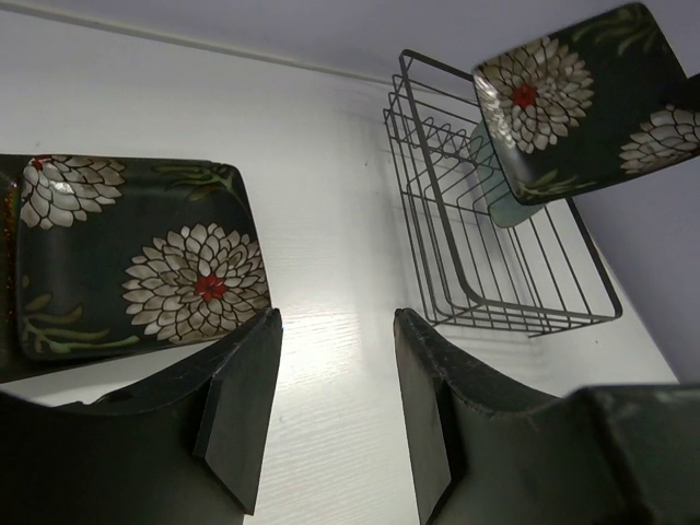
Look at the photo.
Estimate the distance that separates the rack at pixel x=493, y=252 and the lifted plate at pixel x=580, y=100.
roughly 25.5 centimetres
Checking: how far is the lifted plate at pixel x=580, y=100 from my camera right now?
roughly 43.5 centimetres
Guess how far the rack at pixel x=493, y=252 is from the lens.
roughly 64.2 centimetres
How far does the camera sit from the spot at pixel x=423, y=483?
roughly 9.5 centimetres
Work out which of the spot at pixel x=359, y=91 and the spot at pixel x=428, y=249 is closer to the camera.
the spot at pixel x=428, y=249
